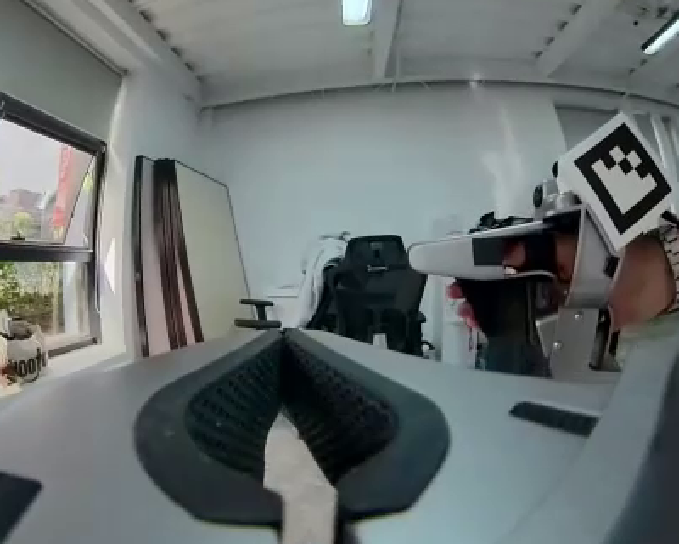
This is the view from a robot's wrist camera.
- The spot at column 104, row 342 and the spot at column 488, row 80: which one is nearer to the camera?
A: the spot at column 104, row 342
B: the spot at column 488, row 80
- A
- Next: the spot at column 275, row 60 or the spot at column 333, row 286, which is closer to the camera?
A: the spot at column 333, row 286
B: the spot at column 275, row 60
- A
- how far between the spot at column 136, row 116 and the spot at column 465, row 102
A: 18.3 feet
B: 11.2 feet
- B
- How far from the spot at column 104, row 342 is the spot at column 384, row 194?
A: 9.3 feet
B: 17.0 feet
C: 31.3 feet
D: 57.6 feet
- A
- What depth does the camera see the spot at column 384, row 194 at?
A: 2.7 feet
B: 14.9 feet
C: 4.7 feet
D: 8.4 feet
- D
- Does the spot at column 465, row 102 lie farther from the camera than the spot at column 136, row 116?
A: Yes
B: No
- A
